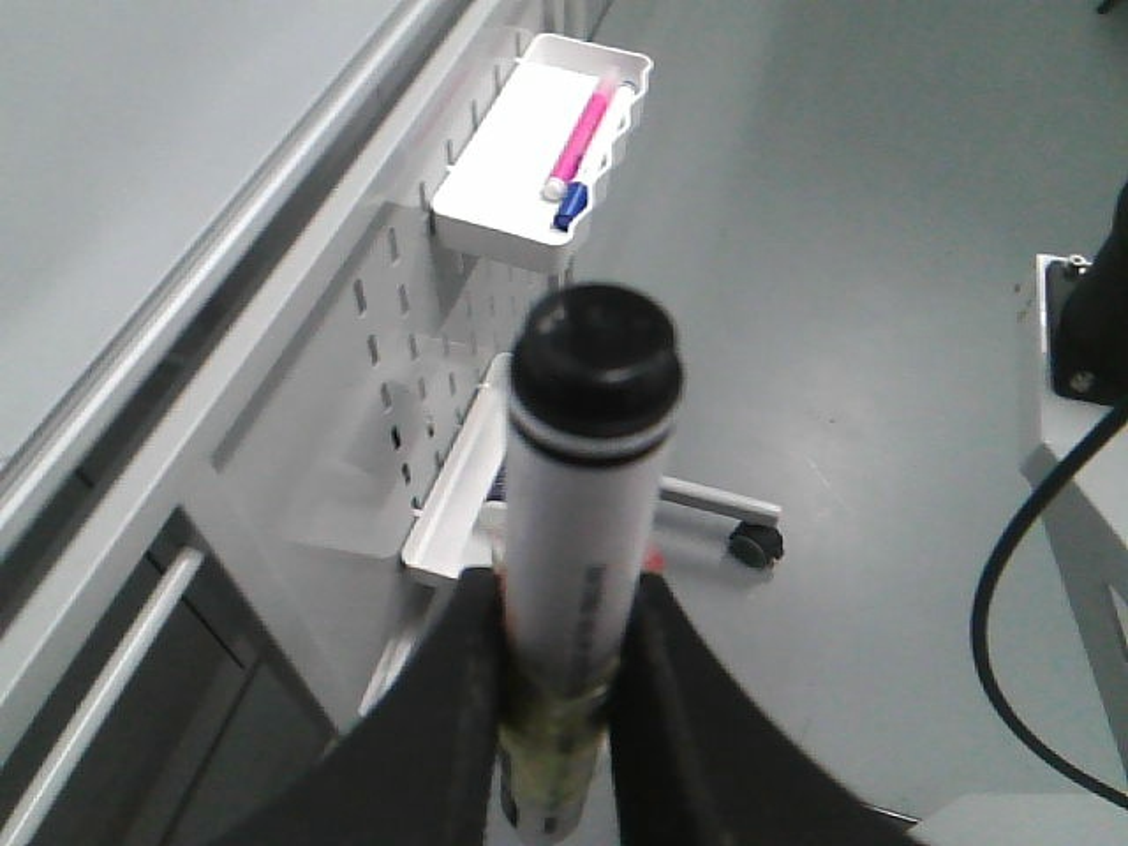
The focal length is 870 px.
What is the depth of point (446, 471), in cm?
66.0
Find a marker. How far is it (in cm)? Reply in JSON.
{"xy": [582, 496], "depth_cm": 7.5}
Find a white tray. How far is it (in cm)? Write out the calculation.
Pixel: (538, 148)
Opposite edges: (482, 120), (607, 181)
Span in the image = √((607 − 482)² + (181 − 120)²) = 139 px
Actual span ≈ 9.2 cm
Depth = focal length × actual span ÷ span in the image = 870 × 9.2 ÷ 139 = 57.6 cm
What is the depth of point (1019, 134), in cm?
165.6
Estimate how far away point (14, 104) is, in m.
0.21
